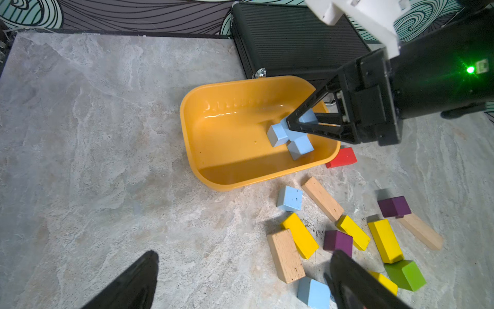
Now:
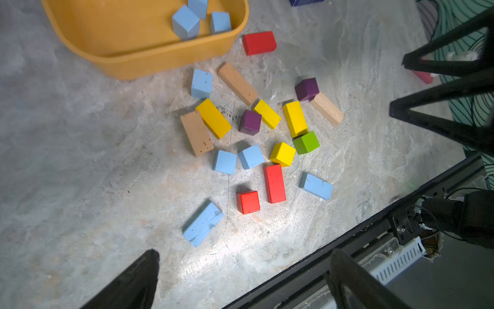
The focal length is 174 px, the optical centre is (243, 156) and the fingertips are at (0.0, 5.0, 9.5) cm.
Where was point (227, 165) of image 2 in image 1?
[320, 301]
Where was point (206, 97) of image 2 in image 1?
[293, 211]
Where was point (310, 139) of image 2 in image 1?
[413, 273]
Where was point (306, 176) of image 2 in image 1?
out of view
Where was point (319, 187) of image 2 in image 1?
out of view
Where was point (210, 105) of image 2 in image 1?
[297, 220]
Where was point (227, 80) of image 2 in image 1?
[311, 194]
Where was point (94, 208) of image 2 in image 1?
out of view
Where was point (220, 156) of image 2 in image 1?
[313, 291]
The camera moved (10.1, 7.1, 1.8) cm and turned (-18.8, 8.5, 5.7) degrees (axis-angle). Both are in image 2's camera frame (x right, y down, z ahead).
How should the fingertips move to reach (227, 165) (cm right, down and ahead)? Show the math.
Same point in image 1: (320, 301)
Lens distortion: small
Without the rotation = (320, 301) rotated by (18.8, -8.5, -5.7) degrees = (289, 213)
Parallax in x = 289 - 227 = 62 px
Pixels from centre = 289 - 243 = 46 px
Depth = (focal length * move right - pixels from centre * move ahead) / parallax = (174 * 10.1 - 46 * 1.8) / 62 = (1757.4 - 82.8) / 62 = 1674.6 / 62 = 27.0 cm
Right of the camera ≈ -2.6 cm
Down from the camera ≈ 1.2 cm
Offset = (right, down, depth) - fingertips = (-2.6, 1.2, 27.0) - (0.0, 5.0, 9.5) = (-2.6, -3.8, 17.5) cm
Would closing now pinch that exact spot? no
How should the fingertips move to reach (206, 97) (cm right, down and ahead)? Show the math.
Same point in image 1: (293, 211)
Lens distortion: small
Without the rotation = (293, 211) rotated by (18.8, -8.5, -5.7) degrees = (266, 148)
Parallax in x = 266 - 206 = 60 px
Pixels from centre = 266 - 243 = 23 px
Depth = (focal length * move right - pixels from centre * move ahead) / parallax = (174 * 10.1 - 23 * 1.8) / 60 = (1757.4 - 41.4) / 60 = 1716 / 60 = 28.6 cm
Right of the camera ≈ -6.2 cm
Down from the camera ≈ -9.1 cm
Offset = (right, down, depth) - fingertips = (-6.2, -9.1, 28.6) - (0.0, 5.0, 9.5) = (-6.2, -14.1, 19.1) cm
Would closing now pinch that exact spot? no
